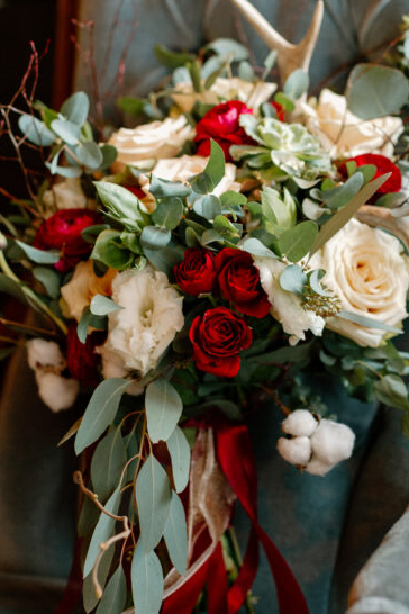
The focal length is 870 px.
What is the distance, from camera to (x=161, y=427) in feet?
2.14

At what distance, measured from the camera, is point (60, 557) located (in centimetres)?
96

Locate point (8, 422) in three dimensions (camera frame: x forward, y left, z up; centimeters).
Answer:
(99, 22, -13)

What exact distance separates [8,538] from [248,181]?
495 millimetres

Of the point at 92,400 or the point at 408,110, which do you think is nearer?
the point at 92,400

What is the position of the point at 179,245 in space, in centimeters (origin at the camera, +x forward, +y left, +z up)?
(69, 2, 5)

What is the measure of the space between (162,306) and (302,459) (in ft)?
0.59

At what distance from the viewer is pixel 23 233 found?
41.0 inches

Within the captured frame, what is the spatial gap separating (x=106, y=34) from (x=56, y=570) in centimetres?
63

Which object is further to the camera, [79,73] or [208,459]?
[79,73]

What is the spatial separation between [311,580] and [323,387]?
7.3 inches

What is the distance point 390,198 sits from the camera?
2.27ft

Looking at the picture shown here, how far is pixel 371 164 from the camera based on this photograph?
0.69m

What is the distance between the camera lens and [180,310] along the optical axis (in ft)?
2.20

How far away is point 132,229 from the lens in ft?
2.19

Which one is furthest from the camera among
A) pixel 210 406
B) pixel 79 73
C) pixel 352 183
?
pixel 79 73

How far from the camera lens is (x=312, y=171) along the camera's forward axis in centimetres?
70

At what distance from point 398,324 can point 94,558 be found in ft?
1.06

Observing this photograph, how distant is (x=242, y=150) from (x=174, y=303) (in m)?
0.15

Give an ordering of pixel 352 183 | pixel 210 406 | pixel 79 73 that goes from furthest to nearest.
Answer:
pixel 79 73, pixel 210 406, pixel 352 183

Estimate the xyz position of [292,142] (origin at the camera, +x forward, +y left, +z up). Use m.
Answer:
(0.73, -0.07, 0.14)

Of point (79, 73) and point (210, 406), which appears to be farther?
point (79, 73)

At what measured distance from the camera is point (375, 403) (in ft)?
2.88
